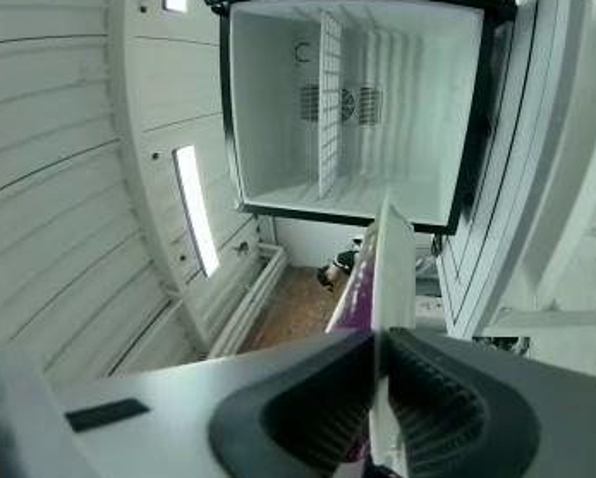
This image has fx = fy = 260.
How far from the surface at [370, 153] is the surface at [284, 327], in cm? 334 centimeters.
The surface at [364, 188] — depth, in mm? 576 millimeters.
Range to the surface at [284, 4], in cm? 34 centimeters.
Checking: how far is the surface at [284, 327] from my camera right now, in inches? 142 inches.
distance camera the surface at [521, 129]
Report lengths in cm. 23 centimeters.
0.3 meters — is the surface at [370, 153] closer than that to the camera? No.
